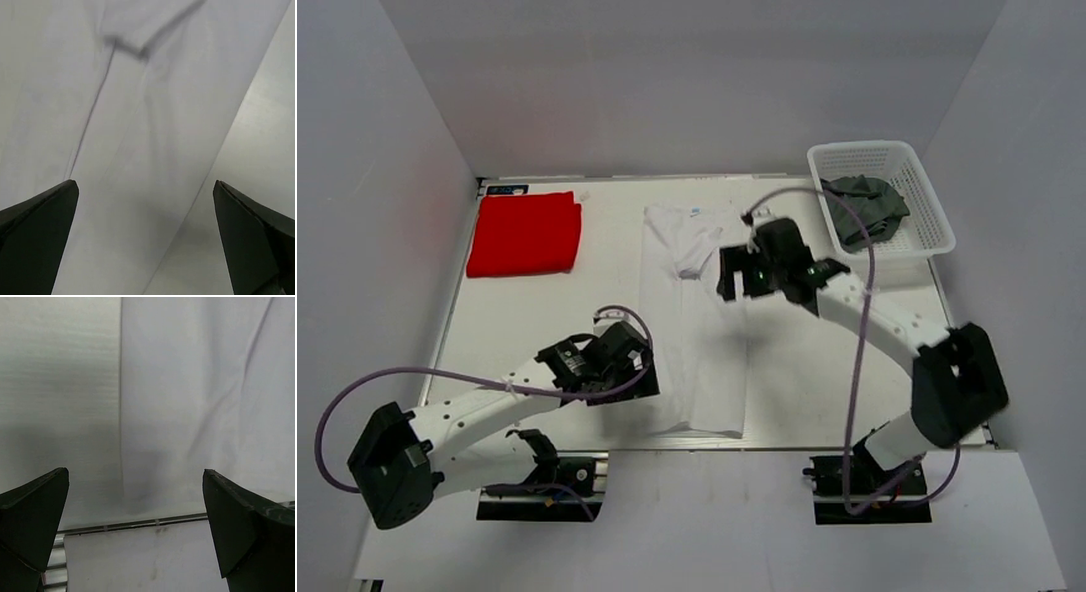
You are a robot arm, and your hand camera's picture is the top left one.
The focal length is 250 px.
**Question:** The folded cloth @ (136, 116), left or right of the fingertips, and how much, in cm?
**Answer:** 1.6 centimetres left to line up with the folded cloth @ (136, 116).

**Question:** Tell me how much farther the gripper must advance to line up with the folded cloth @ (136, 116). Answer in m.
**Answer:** It's 0.122 metres.

